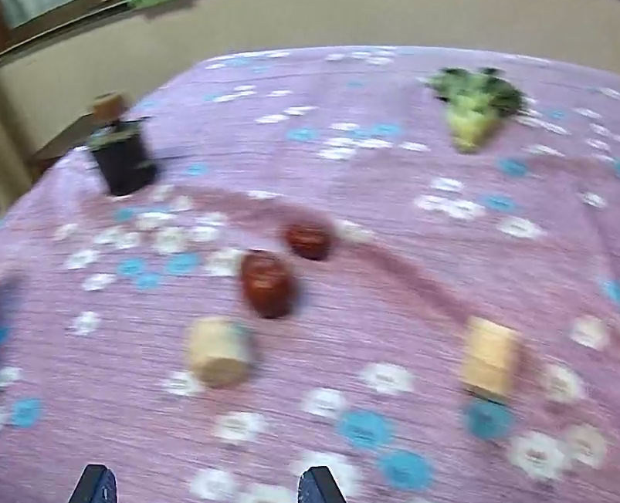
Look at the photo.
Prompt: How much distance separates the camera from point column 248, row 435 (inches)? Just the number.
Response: 8.0

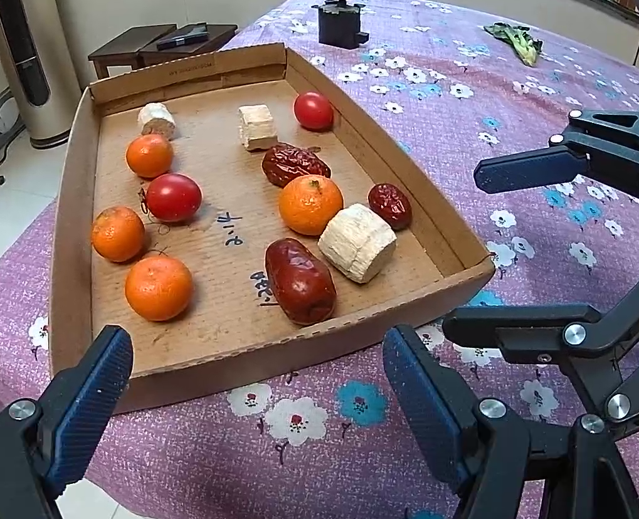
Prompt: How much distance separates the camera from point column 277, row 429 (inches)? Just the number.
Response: 6.2

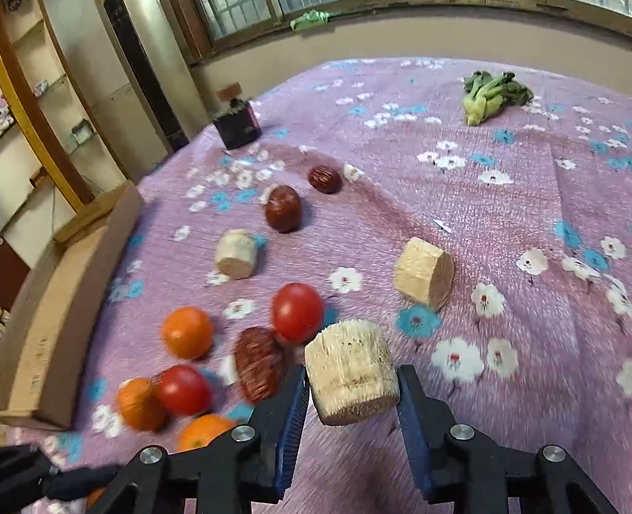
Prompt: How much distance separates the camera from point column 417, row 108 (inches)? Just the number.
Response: 13.8

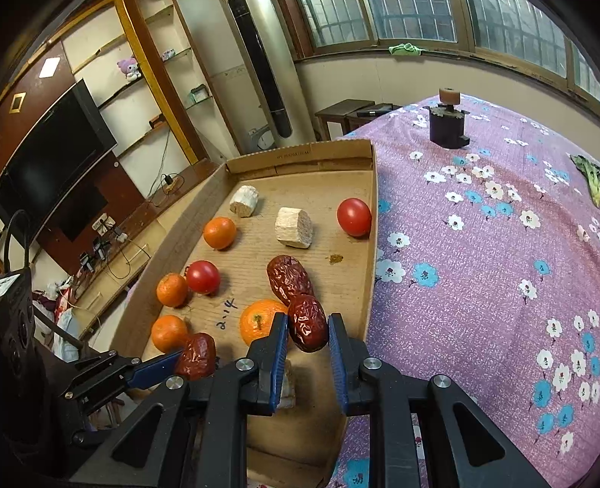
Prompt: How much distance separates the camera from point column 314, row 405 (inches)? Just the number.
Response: 4.6

